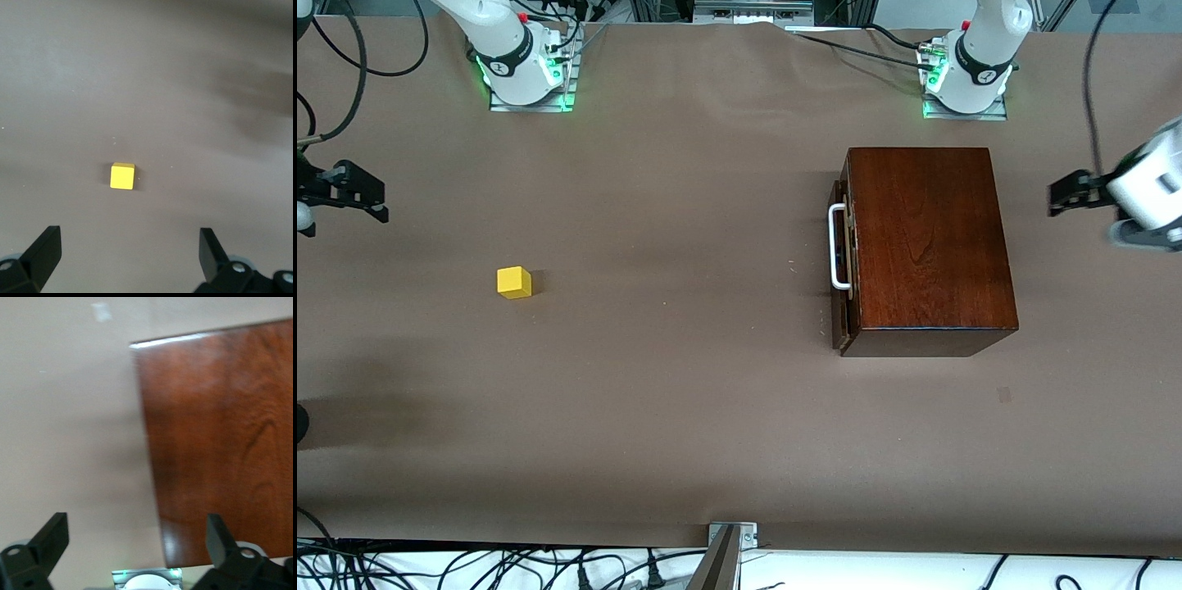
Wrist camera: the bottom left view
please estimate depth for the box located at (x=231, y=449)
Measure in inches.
That's 12.2 in.
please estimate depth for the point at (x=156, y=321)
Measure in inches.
That's 17.4 in.
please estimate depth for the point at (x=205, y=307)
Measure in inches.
That's 17.1 in.
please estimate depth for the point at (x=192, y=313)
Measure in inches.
That's 17.2 in.
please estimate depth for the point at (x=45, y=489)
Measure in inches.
That's 22.1 in.
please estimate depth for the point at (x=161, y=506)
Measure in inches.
That's 13.3 in.
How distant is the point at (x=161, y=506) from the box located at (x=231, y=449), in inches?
Straight line: 4.8 in.
